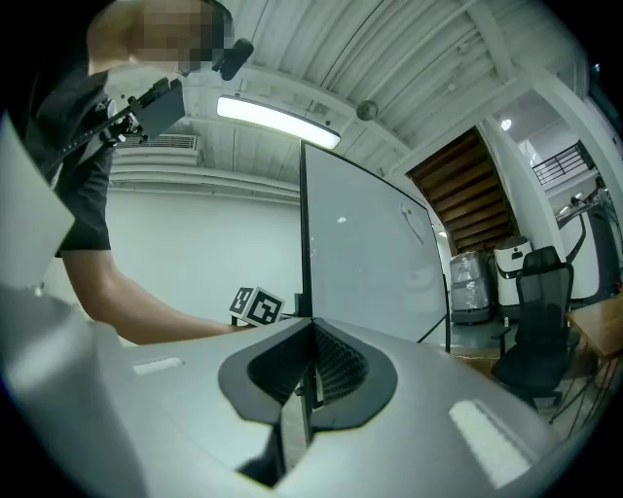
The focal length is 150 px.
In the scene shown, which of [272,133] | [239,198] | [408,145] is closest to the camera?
[272,133]

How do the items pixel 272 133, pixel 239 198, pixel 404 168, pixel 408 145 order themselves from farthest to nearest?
pixel 239 198, pixel 404 168, pixel 408 145, pixel 272 133

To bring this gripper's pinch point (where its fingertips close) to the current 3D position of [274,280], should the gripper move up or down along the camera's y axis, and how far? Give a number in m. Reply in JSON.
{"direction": "down", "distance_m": 0.398}

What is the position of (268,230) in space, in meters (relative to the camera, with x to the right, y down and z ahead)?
(-0.673, -0.270, 2.139)

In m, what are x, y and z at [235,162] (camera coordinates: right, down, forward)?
(-1.104, -1.207, 1.768)

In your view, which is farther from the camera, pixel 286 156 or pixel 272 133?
pixel 286 156

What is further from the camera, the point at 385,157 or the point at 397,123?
the point at 385,157

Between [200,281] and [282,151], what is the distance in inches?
78.13

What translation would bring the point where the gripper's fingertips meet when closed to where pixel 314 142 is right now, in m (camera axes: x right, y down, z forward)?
(0.024, -1.094, 1.160)

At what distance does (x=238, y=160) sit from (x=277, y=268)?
64.72 inches

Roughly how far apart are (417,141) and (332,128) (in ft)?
3.665

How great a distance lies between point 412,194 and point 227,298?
3356 mm

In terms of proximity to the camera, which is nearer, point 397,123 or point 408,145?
point 397,123

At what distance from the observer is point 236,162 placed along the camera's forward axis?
177.7 cm

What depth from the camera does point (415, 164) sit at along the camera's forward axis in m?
1.588

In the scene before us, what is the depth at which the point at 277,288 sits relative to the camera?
6.428 ft

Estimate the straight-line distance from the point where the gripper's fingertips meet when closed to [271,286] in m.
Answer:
1.968

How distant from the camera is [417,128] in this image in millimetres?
1271

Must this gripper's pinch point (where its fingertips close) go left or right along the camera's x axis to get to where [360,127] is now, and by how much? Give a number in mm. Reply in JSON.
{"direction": "right", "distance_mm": 561}

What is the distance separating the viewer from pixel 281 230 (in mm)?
2230

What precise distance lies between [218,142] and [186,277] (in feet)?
5.727

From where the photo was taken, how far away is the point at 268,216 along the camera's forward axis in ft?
7.202

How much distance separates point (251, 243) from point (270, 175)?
109.2 centimetres

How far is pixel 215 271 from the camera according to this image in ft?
5.536

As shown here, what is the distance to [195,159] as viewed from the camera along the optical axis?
1317 mm

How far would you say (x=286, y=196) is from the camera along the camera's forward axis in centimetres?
232.3

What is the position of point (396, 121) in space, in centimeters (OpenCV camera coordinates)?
(95.7, -145.8, 123.5)
